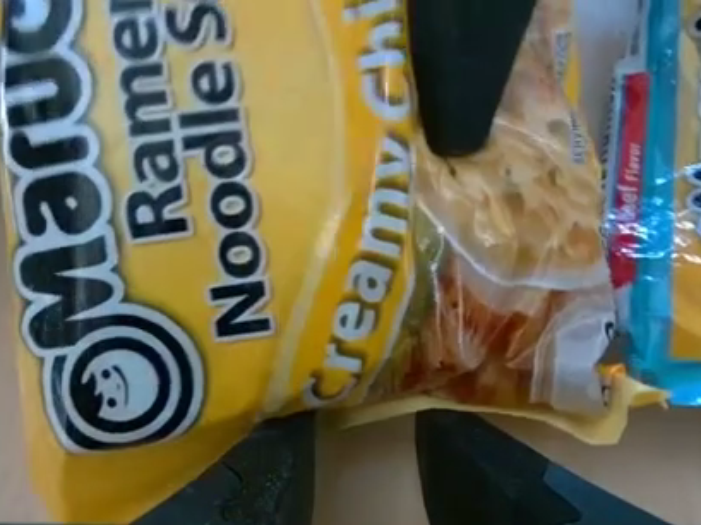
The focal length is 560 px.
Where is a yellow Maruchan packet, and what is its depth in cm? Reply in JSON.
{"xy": [278, 266], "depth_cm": 8.4}
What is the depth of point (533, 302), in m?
0.095
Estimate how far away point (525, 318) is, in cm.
9.6
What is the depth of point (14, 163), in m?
0.076
